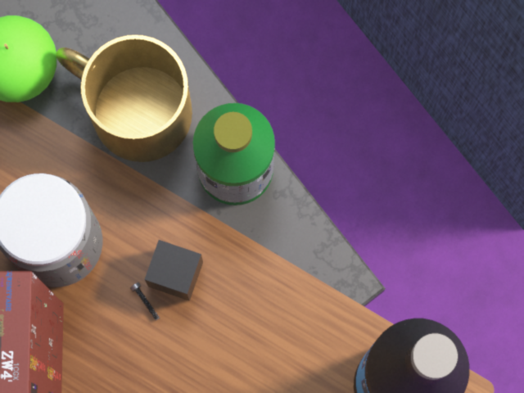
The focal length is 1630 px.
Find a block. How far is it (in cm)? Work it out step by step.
Location: (173, 270)
Edge pixels: (151, 262), (196, 278)
Span in the image = √((196 − 151)² + (278 − 262)²) = 48 px
True span ≈ 4.0 cm
Depth = focal length × true span ÷ span in the image = 1630 × 4.0 ÷ 48 = 135.8 cm
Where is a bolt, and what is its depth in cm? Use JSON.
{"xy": [144, 300], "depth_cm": 140.4}
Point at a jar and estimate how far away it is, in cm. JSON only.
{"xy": [49, 229], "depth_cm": 129.3}
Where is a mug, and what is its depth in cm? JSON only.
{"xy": [134, 96], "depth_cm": 144.0}
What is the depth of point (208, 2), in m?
2.345
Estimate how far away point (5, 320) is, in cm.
120.2
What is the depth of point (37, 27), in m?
1.399
